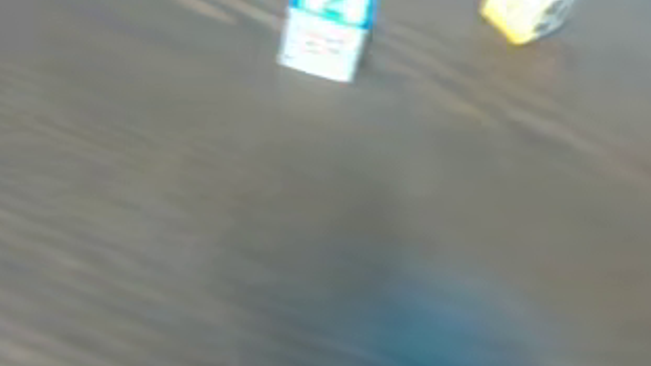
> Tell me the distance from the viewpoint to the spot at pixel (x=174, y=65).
11.3 inches.
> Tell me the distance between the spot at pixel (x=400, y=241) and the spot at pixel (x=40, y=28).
6.3 inches.
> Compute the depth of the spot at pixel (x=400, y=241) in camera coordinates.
10.1 inches.
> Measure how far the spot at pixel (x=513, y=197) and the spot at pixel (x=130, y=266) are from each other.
5.9 inches.
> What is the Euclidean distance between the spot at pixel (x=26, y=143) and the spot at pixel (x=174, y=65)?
2.5 inches.
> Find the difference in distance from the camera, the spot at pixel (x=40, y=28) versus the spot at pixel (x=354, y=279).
1.7 inches.
